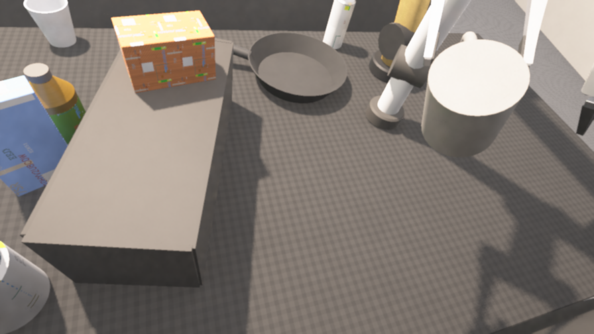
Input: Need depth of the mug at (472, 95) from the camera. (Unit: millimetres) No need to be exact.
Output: 229 millimeters or so.
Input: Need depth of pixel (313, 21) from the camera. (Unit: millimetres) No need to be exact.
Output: 1091 millimeters or so.
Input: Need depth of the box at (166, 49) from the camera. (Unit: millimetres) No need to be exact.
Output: 434 millimeters or so.
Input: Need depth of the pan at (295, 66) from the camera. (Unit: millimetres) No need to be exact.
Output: 804 millimeters or so.
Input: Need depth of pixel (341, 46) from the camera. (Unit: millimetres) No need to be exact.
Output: 892 millimeters or so.
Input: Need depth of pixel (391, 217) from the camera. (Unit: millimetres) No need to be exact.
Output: 595 millimeters or so.
